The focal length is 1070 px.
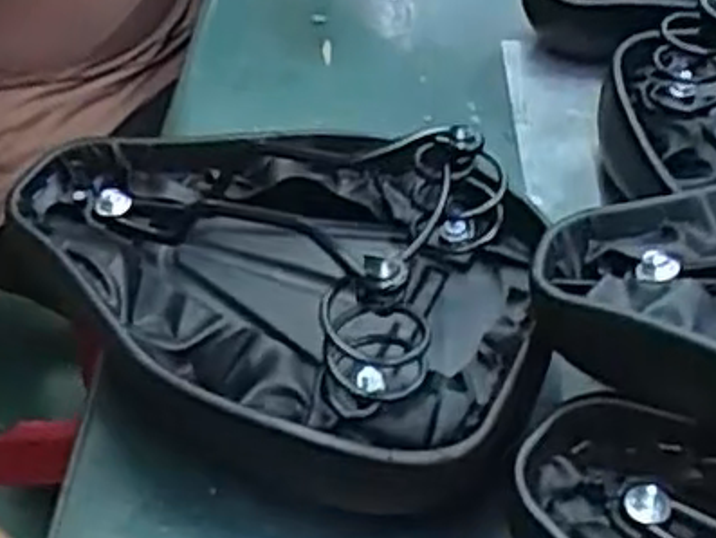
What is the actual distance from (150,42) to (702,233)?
56.1cm

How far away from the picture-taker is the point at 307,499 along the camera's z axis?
0.482m

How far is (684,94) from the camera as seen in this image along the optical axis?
1.995 ft

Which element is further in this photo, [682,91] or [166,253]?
[682,91]

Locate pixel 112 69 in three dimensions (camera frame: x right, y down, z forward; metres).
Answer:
(-0.203, -0.165, 0.871)

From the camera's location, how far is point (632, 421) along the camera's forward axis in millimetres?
464

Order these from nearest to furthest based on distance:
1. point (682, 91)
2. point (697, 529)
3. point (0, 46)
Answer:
point (697, 529), point (682, 91), point (0, 46)

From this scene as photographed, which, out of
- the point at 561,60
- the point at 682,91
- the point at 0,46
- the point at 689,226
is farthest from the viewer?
the point at 0,46

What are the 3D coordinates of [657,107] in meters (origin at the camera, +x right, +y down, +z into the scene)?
(0.168, -0.091, 0.612)

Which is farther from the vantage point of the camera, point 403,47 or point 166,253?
point 403,47

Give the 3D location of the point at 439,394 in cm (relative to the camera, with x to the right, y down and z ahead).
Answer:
(3.3, 5.2, 45.3)

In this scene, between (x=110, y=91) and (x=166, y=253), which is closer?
(x=166, y=253)

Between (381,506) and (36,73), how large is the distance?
512 mm

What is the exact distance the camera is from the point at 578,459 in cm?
46.2

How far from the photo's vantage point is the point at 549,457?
455 millimetres

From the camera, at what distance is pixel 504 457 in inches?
18.97

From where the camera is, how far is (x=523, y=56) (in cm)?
74.3

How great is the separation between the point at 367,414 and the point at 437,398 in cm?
3.0

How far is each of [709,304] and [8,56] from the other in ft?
1.940

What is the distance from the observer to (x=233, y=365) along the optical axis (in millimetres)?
472

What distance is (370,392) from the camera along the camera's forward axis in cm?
44.7

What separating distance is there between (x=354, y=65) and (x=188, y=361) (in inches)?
13.15

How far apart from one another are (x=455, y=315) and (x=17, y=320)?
1058 millimetres
